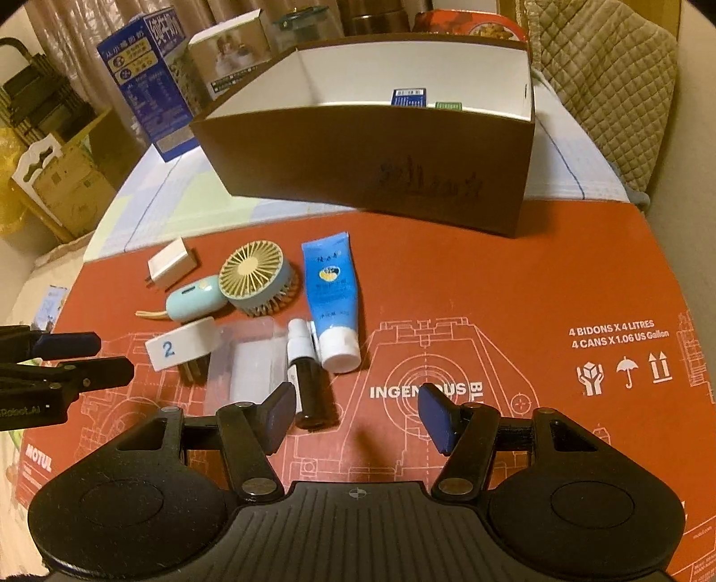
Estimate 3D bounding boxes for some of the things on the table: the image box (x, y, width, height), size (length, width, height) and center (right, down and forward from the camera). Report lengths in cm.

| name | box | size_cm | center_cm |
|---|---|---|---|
| dark spray bottle | [287, 319, 45, 111] | [8.5, 2.3, 2.5] | [-3.6, 5.8, 23.3] |
| white power adapter | [145, 317, 76, 55] | [6.4, 2.8, 4.8] | [-13.5, 5.1, 24.7] |
| handheld fan | [219, 240, 79, 77] | [6.2, 6.0, 3.2] | [-8.8, -1.0, 28.6] |
| blue tube | [302, 232, 59, 141] | [13.7, 4.3, 2.7] | [-2.0, 0.0, 26.7] |

